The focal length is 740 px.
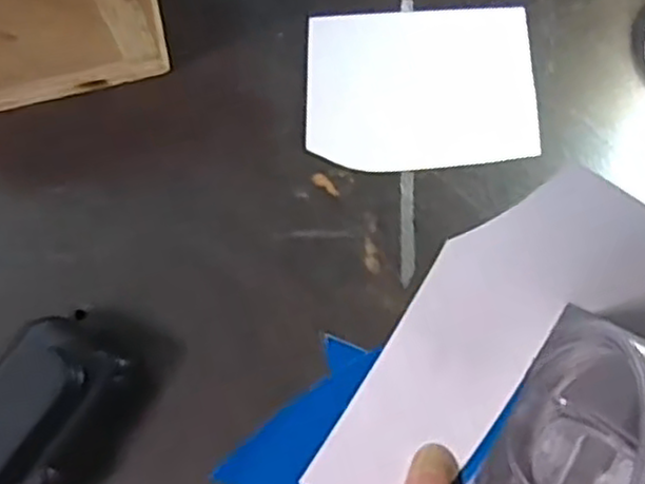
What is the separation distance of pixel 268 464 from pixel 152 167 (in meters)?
0.172

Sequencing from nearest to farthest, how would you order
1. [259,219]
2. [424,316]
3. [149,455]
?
[424,316]
[149,455]
[259,219]

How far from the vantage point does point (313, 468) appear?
0.242 metres

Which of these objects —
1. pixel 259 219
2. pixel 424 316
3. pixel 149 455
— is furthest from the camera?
pixel 259 219

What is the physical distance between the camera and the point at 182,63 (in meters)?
0.393

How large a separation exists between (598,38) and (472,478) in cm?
25.2

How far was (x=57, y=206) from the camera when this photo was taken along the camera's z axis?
35.9 cm

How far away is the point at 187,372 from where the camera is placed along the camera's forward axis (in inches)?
12.92

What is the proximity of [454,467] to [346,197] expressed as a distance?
0.153 meters

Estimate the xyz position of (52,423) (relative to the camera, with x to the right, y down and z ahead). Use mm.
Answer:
(-100, 66, 307)

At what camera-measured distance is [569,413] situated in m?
0.218

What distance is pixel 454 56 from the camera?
1.243ft

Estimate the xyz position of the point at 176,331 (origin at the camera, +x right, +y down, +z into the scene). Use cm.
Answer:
(-6.1, 3.7, 33.5)

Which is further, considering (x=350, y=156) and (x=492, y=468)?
(x=350, y=156)

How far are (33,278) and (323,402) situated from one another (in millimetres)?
165

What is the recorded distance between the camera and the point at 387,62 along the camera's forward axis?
0.380m

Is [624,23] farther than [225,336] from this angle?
Yes

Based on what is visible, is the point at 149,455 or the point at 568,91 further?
the point at 568,91

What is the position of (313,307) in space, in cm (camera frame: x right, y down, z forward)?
(-0.3, 2.8, 33.8)

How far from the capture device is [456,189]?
353 millimetres

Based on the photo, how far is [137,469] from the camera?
31.6cm

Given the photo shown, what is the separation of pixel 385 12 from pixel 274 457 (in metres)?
0.246
